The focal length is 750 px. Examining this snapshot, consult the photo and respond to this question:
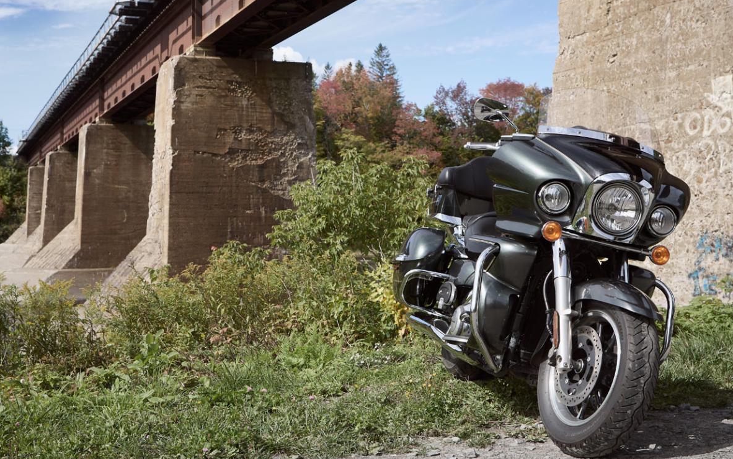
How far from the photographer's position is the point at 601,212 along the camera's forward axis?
3.32 meters

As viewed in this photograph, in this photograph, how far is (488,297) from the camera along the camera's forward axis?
362cm

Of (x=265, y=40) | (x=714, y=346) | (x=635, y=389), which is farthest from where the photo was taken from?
(x=265, y=40)

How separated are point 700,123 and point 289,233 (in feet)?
15.4

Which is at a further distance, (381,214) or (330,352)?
(381,214)

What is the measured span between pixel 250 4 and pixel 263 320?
20.4 ft

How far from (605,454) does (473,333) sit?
82 centimetres

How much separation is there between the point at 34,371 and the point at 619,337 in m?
3.99

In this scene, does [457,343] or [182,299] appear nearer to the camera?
[457,343]

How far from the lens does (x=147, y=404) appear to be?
4.34 m

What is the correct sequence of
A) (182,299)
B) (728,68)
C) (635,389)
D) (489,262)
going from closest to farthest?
1. (635,389)
2. (489,262)
3. (182,299)
4. (728,68)

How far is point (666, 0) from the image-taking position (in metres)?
8.78

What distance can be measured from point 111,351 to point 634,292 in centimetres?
418

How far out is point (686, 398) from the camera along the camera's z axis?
4.43 meters

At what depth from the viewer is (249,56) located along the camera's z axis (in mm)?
13827

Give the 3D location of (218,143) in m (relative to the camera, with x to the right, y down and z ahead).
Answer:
(-2.56, -1.48, 13.03)

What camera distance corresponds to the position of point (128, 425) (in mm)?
3882

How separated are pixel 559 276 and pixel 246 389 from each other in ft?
6.82

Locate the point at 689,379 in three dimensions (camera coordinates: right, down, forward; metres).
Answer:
(2.03, 0.94, 4.70)

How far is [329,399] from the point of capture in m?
4.56

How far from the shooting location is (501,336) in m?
3.63

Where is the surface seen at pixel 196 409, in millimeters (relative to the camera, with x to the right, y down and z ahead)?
(-939, 992, 4153)
